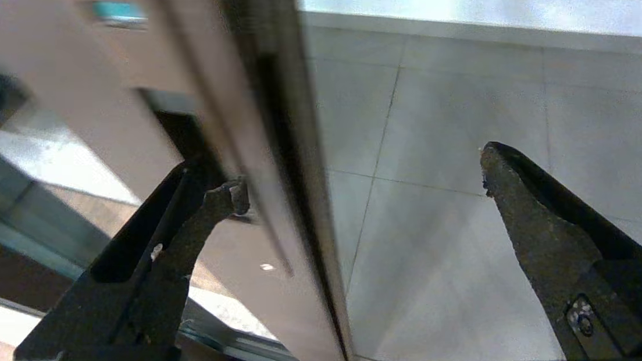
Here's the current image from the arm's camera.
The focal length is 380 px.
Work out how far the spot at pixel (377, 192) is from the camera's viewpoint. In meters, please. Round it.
1.4
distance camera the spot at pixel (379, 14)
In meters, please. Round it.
1.8
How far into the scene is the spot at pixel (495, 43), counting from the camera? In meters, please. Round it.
1.8
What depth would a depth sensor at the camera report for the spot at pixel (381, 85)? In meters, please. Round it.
1.7
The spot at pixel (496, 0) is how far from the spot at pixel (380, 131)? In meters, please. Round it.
0.8
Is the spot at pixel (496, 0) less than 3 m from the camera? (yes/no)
yes
